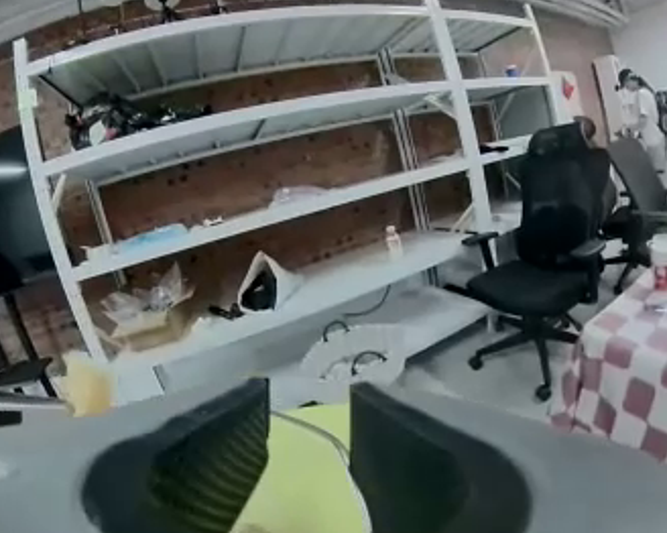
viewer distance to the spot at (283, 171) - 183 cm
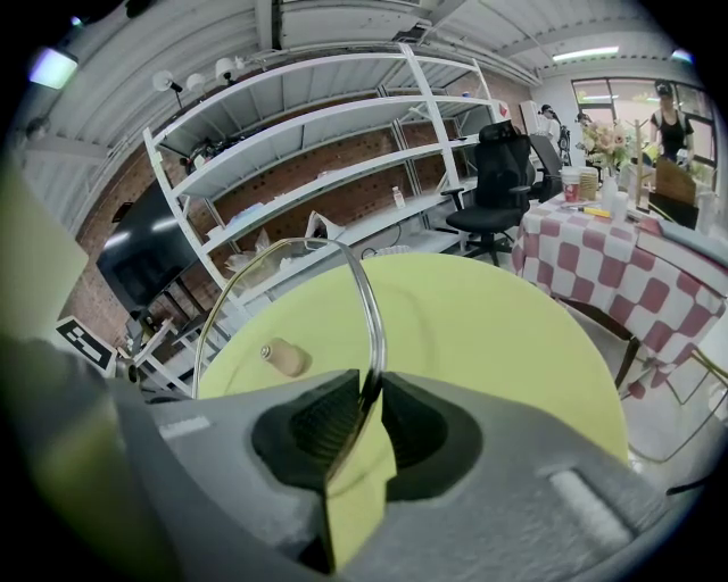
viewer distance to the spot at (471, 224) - 106 cm
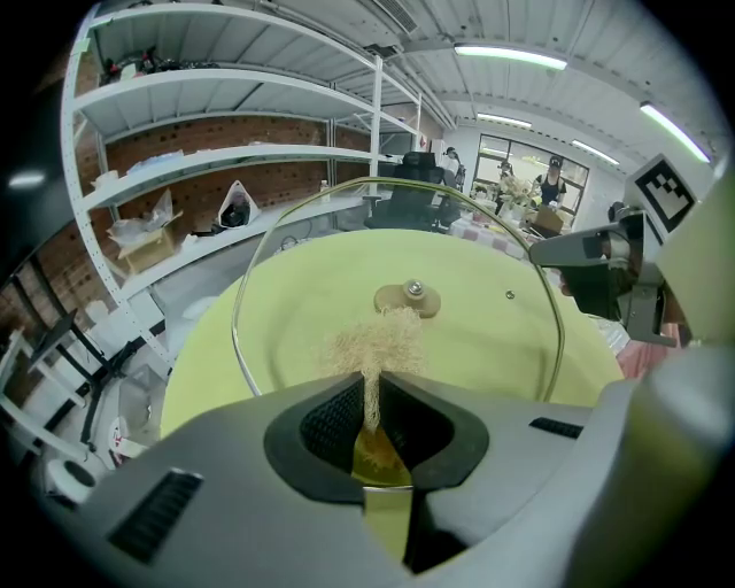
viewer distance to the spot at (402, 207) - 168 cm
